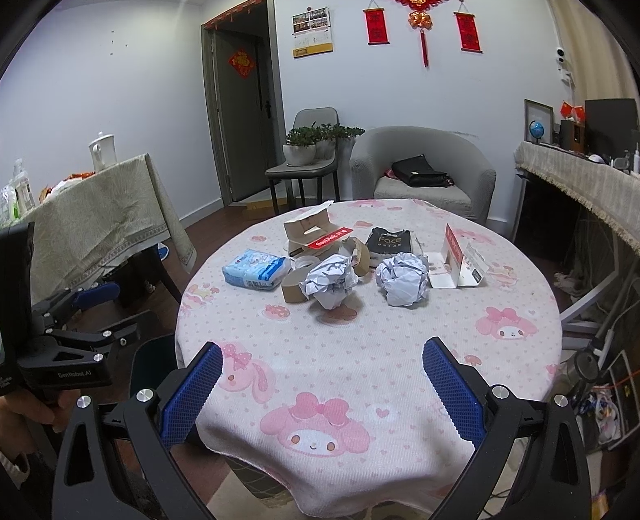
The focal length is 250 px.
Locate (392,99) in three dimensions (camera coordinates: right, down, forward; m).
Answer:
(0.482, -1.082, 1.382)

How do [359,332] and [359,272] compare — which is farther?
[359,272]

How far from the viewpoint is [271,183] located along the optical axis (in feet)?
5.207

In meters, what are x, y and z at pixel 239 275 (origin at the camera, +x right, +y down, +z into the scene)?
(-0.094, 0.017, 0.281)

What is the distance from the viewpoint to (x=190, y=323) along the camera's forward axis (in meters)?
0.236

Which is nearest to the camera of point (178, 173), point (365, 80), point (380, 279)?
point (380, 279)

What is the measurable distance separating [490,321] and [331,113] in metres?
1.739

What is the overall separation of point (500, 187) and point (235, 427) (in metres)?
1.870

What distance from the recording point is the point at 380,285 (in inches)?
9.91

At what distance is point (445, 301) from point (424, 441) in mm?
150

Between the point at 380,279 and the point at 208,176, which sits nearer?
the point at 380,279

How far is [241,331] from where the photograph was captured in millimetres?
224

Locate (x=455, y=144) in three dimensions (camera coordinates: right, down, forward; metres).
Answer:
(0.778, -0.674, 1.181)

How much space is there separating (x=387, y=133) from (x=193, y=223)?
1.862m

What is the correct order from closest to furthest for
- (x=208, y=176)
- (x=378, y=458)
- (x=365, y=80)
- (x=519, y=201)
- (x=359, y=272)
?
1. (x=378, y=458)
2. (x=359, y=272)
3. (x=519, y=201)
4. (x=365, y=80)
5. (x=208, y=176)

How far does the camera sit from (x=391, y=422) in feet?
0.446

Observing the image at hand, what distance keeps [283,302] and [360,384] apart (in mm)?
123

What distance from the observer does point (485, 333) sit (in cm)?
18.8

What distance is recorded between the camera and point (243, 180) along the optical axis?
8.523 feet

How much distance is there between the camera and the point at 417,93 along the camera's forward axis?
1286mm

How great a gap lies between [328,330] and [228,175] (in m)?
2.571

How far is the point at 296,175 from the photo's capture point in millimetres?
1453
